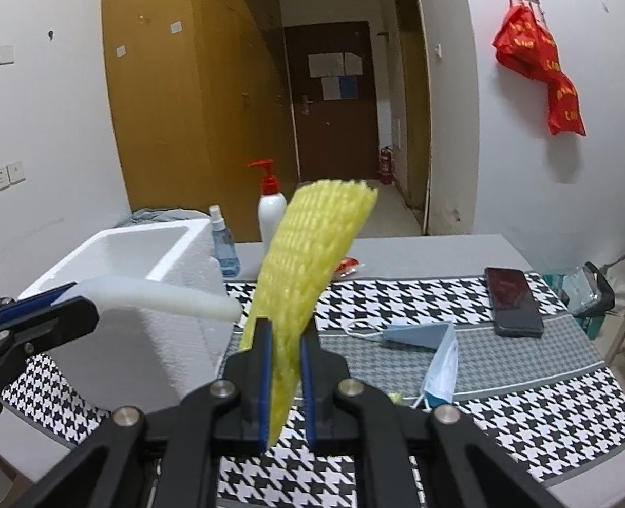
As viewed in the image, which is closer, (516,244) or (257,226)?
(516,244)

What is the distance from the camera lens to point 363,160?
3.814 m

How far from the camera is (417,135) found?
8.427 ft

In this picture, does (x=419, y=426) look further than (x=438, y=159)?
No

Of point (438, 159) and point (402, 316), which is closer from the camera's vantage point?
point (402, 316)

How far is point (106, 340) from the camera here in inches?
8.52

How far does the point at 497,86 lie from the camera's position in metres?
1.048

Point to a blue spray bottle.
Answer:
[225, 248]

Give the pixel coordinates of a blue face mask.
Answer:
(433, 343)

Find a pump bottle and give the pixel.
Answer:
(271, 218)

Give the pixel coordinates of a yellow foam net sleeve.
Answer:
[310,251]

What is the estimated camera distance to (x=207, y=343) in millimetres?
314

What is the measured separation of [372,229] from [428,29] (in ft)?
5.295

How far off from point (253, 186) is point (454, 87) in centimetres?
146.5

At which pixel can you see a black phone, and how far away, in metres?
(513,300), 0.397 metres

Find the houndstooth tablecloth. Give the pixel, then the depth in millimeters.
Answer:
[515, 410], 251 millimeters

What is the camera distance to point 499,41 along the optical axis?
896mm

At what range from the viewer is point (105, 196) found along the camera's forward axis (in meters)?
1.389

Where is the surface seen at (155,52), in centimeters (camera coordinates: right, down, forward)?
(-76.9, -101.8, 119.9)

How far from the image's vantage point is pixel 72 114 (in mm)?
1072

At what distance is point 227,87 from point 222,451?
6.274ft

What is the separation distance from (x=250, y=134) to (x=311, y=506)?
218.5 cm

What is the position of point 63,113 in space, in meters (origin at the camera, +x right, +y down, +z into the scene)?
(-1.145, -0.659, 1.015)
